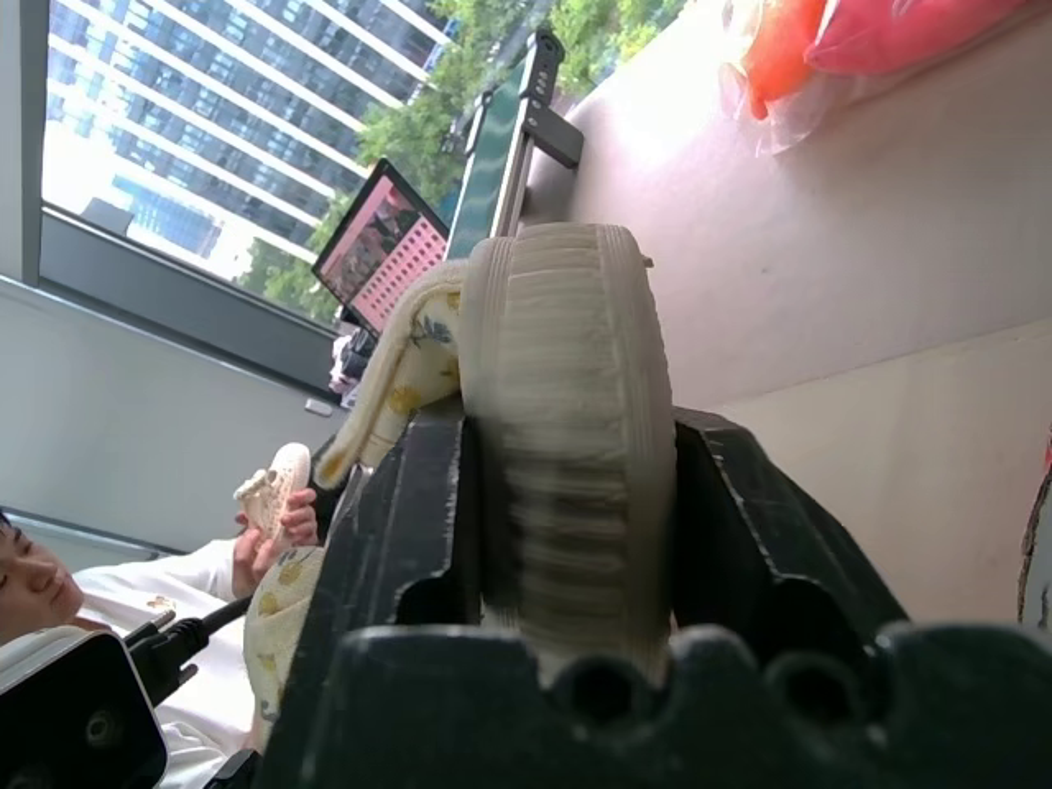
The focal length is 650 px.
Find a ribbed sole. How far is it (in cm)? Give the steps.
Position in the image: (567, 393)
Edge pixels: (493, 464), (673, 447)
Apparent size = √((673 - 493)² + (464 - 447)²) = 181 px
Actual size ≈ 2.1 cm
Depth = focal length × actual size / apparent size = 650 × 2.1 / 181 = 7.5 cm
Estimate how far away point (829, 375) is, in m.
0.26
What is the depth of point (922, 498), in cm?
21.5
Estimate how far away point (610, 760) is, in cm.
4.9
